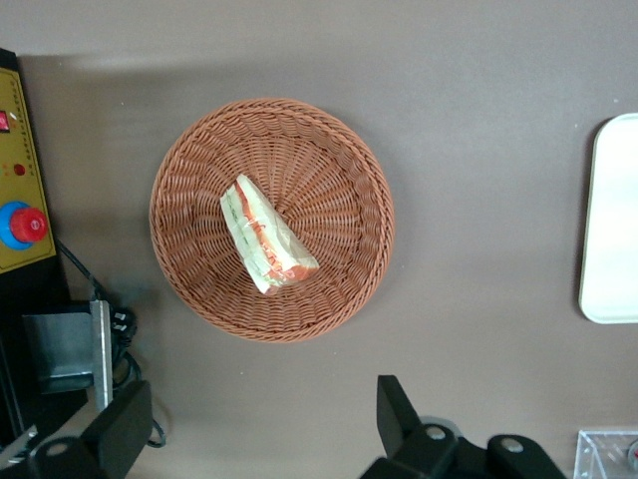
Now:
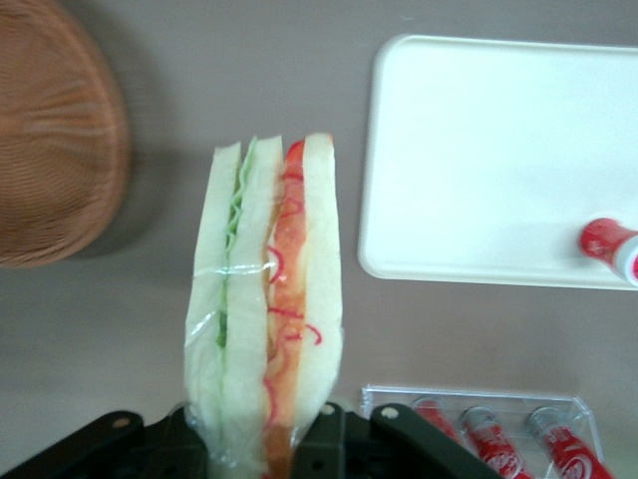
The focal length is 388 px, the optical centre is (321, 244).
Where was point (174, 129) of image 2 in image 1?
[413, 209]
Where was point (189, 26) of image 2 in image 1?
[432, 126]
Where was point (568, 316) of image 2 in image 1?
out of view
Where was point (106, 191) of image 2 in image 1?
[373, 267]
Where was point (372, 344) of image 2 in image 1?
[587, 387]
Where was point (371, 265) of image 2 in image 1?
[588, 311]
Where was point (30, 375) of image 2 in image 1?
[259, 440]
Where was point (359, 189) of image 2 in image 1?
[576, 245]
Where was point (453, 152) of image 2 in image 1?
out of view
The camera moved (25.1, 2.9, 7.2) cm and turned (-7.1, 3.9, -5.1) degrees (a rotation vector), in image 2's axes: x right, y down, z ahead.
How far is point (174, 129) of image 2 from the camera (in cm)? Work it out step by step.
Match in image 1: (413, 209)
Lens distortion: small
Corrected for the turn = (413, 209) rotated by (7.1, -3.9, 5.1) degrees = (392, 168)
Shift in x = 392 − 174 = 218 px
Pixels from centre = 392 − 321 = 71 px
Depth = (focal length × move right − pixels from centre × move ahead) ÷ shift = (388 × 25.1 − 71 × 7.2) ÷ 218 = (9738.8 − 511.2) ÷ 218 = 9227.6 ÷ 218 = 42.3 cm
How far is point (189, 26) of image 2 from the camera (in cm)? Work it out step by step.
Match in image 1: (432, 126)
Lens distortion: small
Corrected for the turn = (432, 126) rotated by (7.1, -3.9, 5.1) degrees = (421, 84)
Shift in x = 421 − 189 = 232 px
Pixels from centre = 421 − 321 = 100 px
Depth = (focal length × move right − pixels from centre × move ahead) ÷ shift = (388 × 25.1 − 100 × 7.2) ÷ 232 = (9738.8 − 720) ÷ 232 = 9018.8 ÷ 232 = 38.9 cm
